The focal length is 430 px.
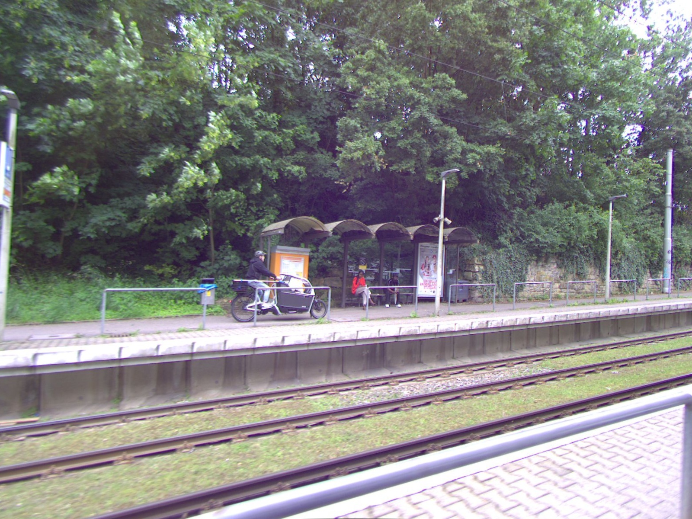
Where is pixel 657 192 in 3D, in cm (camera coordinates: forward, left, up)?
(2553, -1905, 393)

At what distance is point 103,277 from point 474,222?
14.5 metres

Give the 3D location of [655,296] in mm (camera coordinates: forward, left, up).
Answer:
(18526, -13744, -1593)

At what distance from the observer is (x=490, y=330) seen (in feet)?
42.6

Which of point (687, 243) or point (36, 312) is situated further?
point (687, 243)

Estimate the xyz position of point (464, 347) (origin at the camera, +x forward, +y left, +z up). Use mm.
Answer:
(12463, -3505, -2512)

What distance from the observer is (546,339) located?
560 inches

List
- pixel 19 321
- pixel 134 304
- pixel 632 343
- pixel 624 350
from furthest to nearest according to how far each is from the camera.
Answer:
pixel 632 343 > pixel 624 350 > pixel 134 304 > pixel 19 321

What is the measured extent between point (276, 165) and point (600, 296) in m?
15.0

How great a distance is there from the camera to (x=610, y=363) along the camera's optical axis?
1092 cm

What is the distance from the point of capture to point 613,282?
2148cm

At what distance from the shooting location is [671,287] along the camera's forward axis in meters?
24.1

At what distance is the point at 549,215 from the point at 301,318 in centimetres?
1395

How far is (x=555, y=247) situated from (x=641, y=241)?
7.96m

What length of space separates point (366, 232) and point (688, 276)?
23466 mm

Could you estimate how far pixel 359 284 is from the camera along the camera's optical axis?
47.4 feet

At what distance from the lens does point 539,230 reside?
18.4 m

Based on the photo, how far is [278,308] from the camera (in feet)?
36.7

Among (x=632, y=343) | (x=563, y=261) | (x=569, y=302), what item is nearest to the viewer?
(x=632, y=343)

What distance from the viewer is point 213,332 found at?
8845mm

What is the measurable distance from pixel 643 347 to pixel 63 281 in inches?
672

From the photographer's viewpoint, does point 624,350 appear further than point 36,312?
Yes

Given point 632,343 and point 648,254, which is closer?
point 632,343
